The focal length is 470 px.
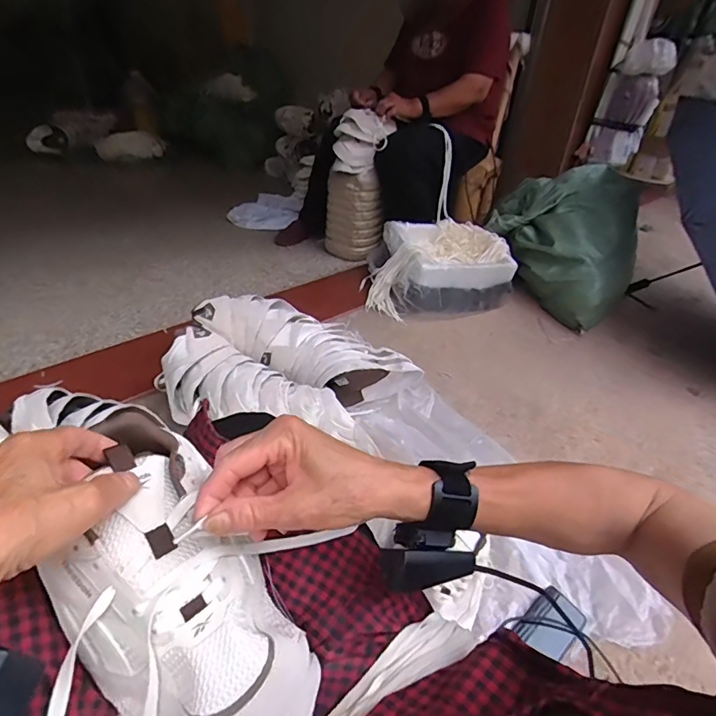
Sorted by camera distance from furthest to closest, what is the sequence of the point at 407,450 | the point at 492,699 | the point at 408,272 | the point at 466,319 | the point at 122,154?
the point at 122,154 → the point at 466,319 → the point at 408,272 → the point at 407,450 → the point at 492,699

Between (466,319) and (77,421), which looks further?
(466,319)

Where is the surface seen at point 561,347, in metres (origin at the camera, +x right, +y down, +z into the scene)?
(0.603, -0.032, 1.389)

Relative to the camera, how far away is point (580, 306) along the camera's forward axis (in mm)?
1434

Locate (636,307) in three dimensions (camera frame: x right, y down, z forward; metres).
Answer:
(0.971, -0.176, 1.632)

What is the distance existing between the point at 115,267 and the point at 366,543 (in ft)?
4.33

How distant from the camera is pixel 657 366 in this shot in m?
1.42

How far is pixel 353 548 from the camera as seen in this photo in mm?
396

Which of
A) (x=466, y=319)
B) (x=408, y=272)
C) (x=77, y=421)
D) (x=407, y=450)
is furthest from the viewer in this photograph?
(x=466, y=319)

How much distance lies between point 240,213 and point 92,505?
1680mm

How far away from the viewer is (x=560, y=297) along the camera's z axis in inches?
57.45

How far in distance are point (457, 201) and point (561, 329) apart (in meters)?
0.53

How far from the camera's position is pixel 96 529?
0.993ft

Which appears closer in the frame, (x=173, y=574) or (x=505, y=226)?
(x=173, y=574)

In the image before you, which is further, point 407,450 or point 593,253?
point 593,253

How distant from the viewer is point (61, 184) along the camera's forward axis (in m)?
2.26

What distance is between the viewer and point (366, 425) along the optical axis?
1019mm

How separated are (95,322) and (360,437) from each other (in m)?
0.76

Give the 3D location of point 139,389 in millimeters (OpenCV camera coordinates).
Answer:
(-422, 61, 908)

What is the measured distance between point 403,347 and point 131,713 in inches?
41.53

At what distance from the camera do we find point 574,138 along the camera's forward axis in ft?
5.41

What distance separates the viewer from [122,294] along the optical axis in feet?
4.30

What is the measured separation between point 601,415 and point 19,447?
4.052 feet
